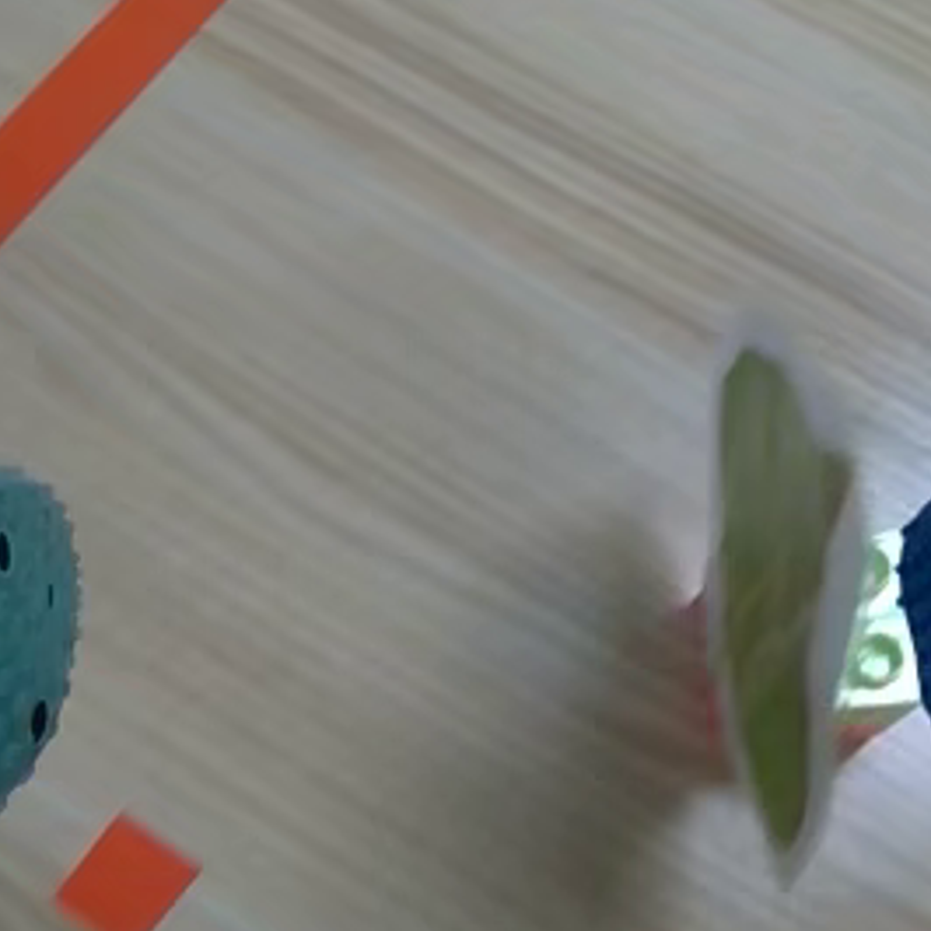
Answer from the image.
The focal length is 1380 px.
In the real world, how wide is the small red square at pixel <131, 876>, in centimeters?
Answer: 1.8
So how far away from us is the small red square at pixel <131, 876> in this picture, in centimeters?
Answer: 26.5
